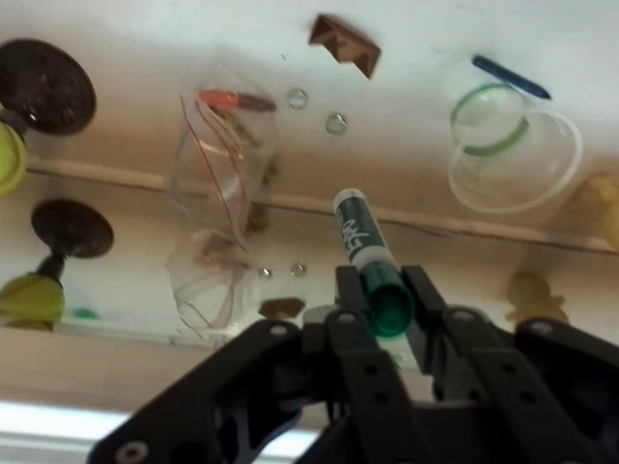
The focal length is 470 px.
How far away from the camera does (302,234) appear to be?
56.1 cm

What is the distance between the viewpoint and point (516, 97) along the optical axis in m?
0.441

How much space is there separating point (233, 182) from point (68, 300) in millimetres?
401

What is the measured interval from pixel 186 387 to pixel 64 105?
0.428 metres

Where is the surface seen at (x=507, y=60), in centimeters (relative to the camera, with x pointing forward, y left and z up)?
(41.8, -17.2, 14.9)

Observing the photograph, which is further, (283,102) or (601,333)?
(601,333)

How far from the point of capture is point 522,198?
20.45 inches

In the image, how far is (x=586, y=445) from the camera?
0.076 meters

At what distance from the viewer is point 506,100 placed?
44.4 centimetres

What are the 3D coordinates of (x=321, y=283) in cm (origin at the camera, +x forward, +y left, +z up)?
(61.8, -1.5, -6.7)

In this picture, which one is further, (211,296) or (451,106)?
(211,296)

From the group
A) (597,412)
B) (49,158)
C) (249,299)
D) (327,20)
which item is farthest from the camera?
(249,299)

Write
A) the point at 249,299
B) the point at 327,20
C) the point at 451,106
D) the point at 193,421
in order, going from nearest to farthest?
the point at 193,421 < the point at 327,20 < the point at 451,106 < the point at 249,299

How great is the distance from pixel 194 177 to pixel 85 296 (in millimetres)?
342

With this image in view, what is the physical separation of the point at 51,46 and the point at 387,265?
1.281 feet

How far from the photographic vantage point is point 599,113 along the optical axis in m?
0.452

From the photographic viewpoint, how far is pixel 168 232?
554 millimetres

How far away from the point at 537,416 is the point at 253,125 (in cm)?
40.9

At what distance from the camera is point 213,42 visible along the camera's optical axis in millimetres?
407

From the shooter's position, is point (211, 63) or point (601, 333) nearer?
point (211, 63)

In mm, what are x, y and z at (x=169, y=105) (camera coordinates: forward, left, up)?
(447, 133, 120)

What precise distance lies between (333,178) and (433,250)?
0.533ft

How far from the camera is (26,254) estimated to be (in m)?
0.580
